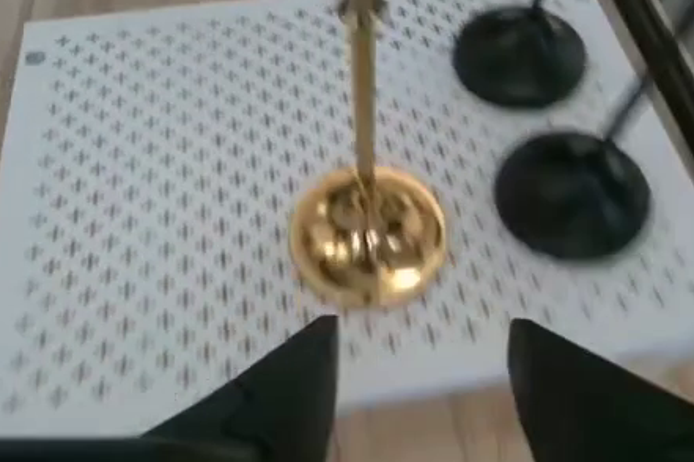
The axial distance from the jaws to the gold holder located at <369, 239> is 93 millimeters.
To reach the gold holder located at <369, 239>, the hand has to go left.
